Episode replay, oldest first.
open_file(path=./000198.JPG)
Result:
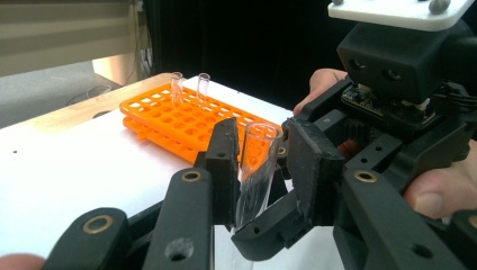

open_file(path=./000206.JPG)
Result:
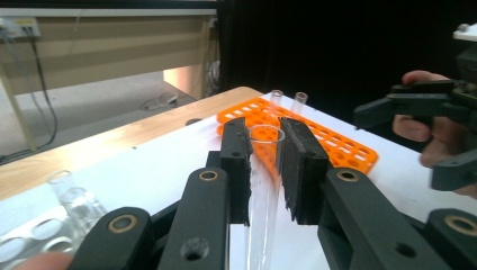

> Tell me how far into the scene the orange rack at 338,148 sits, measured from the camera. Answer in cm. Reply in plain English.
The depth of the orange rack at 338,148 is 37.0 cm.
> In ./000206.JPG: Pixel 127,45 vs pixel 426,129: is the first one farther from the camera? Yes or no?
yes
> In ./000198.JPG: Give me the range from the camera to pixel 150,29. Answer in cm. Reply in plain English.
The distance between the lens and pixel 150,29 is 134.5 cm.
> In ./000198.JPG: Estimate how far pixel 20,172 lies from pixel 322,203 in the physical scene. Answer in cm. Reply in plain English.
Going straight from pixel 322,203 to pixel 20,172 covers 37.4 cm.
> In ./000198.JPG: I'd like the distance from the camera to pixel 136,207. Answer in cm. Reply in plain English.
In camera coordinates, pixel 136,207 has a depth of 28.4 cm.
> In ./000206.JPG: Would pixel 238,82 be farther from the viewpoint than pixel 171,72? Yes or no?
no
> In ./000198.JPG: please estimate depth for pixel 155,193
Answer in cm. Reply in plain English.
The z-distance from the camera to pixel 155,193 is 30.5 cm.
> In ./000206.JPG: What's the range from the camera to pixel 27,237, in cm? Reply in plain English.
The distance between the camera and pixel 27,237 comes out to 17.9 cm.
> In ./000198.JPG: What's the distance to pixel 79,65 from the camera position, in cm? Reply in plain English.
Pixel 79,65 lies at roughly 215.5 cm from the camera.
